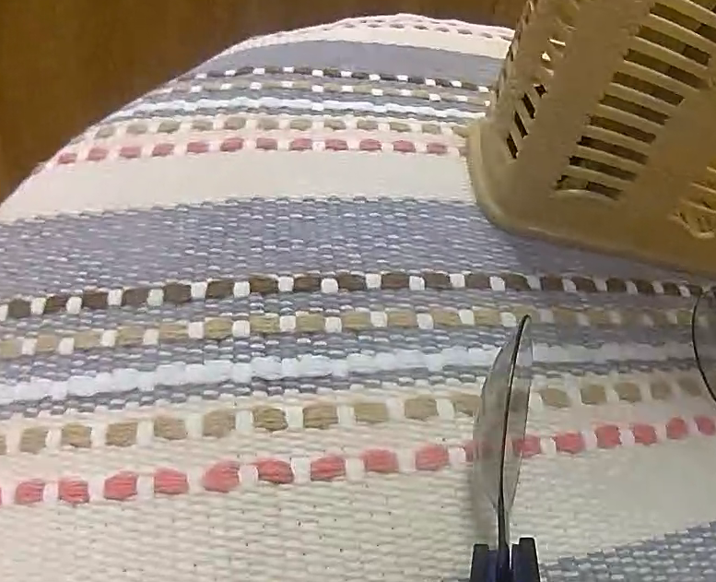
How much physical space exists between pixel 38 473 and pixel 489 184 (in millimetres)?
167

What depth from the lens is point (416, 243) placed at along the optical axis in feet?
0.598

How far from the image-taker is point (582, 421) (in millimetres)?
145

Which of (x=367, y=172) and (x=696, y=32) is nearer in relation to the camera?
(x=696, y=32)

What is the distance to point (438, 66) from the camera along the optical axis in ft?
0.867

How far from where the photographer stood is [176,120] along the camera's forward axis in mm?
213

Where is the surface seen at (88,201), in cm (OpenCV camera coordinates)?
(-9.5, -3.5, 18.2)

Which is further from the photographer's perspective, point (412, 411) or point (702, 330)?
point (702, 330)

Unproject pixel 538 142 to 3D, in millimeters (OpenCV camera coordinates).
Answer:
(53, -48, 167)

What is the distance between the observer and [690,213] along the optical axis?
0.176 metres

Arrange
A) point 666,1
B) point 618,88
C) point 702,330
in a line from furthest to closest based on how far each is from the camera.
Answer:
point 702,330 → point 618,88 → point 666,1

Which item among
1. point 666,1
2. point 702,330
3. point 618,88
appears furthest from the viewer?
point 702,330

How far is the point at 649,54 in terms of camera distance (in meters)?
0.134

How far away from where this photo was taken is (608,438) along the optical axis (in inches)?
5.62

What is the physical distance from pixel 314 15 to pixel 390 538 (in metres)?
1.191

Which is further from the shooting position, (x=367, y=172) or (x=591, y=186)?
(x=367, y=172)

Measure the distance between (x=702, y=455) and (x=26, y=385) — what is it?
19.8cm

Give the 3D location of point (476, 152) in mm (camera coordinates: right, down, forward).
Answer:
(43, -54, 210)

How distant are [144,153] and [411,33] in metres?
0.161

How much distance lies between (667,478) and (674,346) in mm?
51

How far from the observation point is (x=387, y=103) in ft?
0.769

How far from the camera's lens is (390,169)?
205mm

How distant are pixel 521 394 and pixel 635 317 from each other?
58 mm
